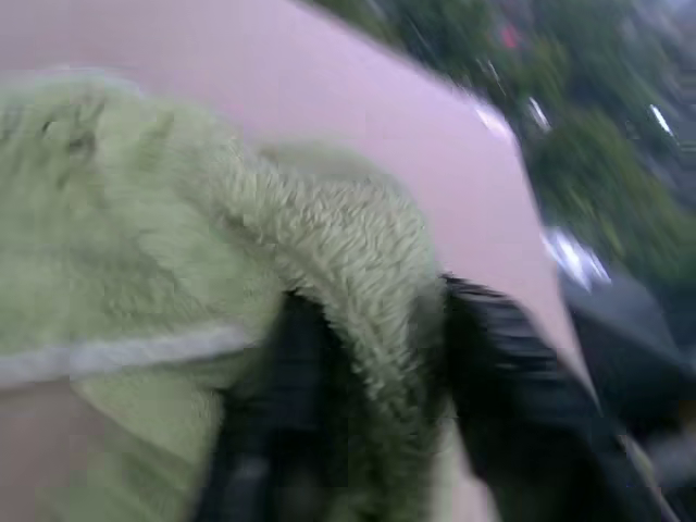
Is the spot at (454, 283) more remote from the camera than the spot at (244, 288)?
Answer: Nope.
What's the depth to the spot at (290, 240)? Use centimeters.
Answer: 7.5cm.
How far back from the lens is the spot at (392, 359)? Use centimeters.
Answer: 7.0cm.
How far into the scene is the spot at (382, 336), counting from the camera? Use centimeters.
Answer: 7.1cm.
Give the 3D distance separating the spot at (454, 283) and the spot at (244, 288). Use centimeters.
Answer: 4.8cm.
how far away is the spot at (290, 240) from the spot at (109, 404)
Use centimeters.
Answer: 7.2cm.
